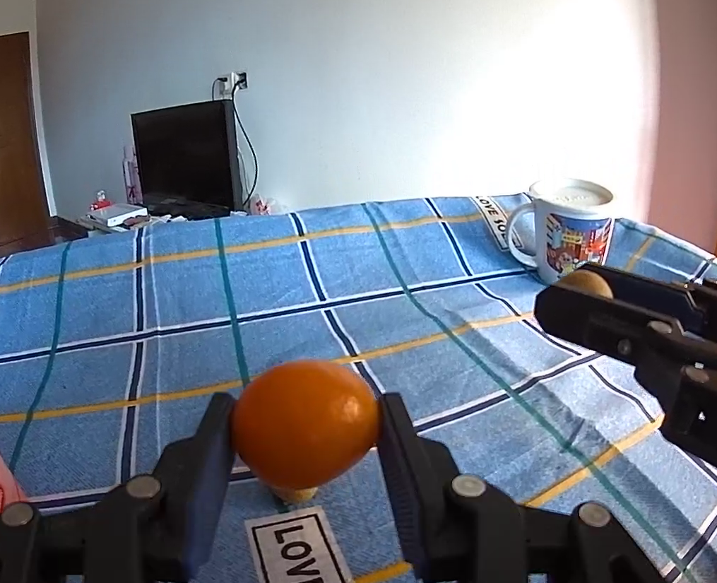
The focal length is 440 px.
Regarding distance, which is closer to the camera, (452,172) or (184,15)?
(452,172)

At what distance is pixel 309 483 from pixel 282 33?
5.320ft

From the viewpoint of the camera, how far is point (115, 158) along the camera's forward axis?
7.835ft

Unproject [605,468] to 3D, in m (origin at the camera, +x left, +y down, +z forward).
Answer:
(-0.139, 0.095, 0.195)

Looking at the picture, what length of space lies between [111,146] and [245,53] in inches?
56.78

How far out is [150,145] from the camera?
1777mm

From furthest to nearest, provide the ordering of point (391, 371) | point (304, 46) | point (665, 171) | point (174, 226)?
point (304, 46), point (665, 171), point (174, 226), point (391, 371)

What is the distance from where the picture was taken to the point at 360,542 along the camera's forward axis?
16.8cm

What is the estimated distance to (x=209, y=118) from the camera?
1477mm

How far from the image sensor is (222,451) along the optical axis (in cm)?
9.2

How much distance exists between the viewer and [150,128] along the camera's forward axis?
1.731 metres

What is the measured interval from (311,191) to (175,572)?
1.572 m

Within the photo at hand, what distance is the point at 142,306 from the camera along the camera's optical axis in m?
0.327

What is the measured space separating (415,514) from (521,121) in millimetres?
1177

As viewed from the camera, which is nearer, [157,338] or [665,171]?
[157,338]

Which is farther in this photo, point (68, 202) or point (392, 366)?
point (68, 202)

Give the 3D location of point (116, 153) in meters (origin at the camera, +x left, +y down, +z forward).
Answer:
(1.517, -0.895, 2.345)

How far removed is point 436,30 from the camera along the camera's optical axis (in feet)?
3.507

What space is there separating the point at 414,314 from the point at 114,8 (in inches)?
107.88

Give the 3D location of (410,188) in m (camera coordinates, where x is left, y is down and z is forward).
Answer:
(-0.166, -0.323, 1.331)

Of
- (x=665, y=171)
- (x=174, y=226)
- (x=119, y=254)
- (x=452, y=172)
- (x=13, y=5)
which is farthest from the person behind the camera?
(x=13, y=5)

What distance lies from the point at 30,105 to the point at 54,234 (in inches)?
53.04

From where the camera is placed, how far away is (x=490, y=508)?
7.2cm
